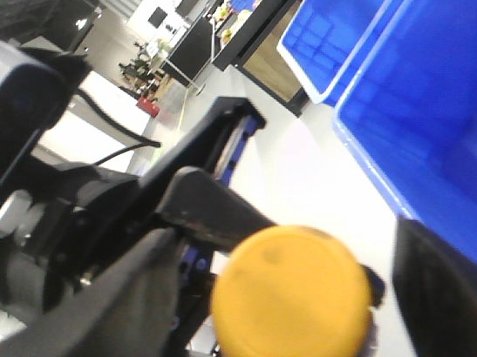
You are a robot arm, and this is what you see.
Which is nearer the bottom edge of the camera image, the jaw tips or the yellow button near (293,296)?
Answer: The yellow button near (293,296)
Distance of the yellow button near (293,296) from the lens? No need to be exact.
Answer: About 100 millimetres
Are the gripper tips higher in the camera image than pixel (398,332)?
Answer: Yes
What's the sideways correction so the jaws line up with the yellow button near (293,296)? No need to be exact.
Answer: Right by 1 millimetre
